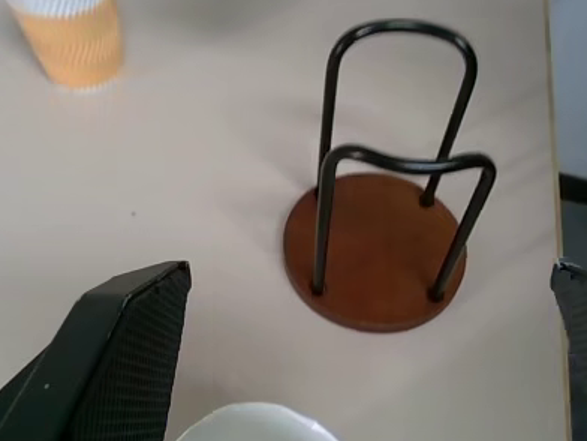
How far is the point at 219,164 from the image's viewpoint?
0.38 m

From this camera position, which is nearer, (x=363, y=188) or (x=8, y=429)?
(x=8, y=429)

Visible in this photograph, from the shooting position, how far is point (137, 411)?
3.04 inches

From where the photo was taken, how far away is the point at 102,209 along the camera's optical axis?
36.2cm

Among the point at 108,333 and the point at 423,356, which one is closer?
the point at 108,333

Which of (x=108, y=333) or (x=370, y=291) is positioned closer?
(x=108, y=333)

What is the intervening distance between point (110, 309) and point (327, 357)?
247 mm

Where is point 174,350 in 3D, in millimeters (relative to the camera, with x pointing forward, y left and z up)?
(98, 20, -22)

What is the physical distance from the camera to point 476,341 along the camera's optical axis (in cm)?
31.6

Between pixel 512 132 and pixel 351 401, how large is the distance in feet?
0.71

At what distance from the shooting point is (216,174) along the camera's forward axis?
37.7cm

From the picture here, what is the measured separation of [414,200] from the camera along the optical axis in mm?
356

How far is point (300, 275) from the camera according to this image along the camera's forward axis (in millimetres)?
326

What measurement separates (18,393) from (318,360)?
0.840ft

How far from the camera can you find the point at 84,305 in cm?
7.7

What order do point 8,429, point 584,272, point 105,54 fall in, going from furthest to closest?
point 105,54 → point 584,272 → point 8,429

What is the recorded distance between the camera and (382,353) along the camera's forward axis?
1.027ft

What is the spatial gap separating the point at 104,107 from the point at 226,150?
0.310ft

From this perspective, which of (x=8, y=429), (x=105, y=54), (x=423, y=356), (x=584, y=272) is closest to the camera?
(x=8, y=429)

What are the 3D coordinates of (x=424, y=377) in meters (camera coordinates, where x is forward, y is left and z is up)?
(0.306, -0.069, -0.082)

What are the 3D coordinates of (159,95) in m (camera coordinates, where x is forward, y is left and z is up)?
(0.415, 0.093, 0.087)

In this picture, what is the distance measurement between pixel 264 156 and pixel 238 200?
3.7cm

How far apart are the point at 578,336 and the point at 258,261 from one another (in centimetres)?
25.6
